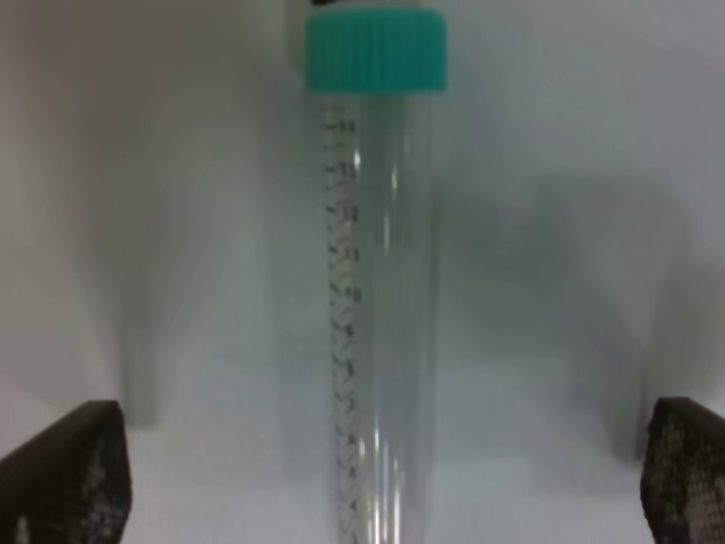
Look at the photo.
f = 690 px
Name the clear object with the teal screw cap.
It is a plastic centrifuge tube.
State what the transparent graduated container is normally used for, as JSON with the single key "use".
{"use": "holding and measuring liquid samples in a laboratory"}
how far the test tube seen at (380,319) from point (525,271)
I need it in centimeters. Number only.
2.9
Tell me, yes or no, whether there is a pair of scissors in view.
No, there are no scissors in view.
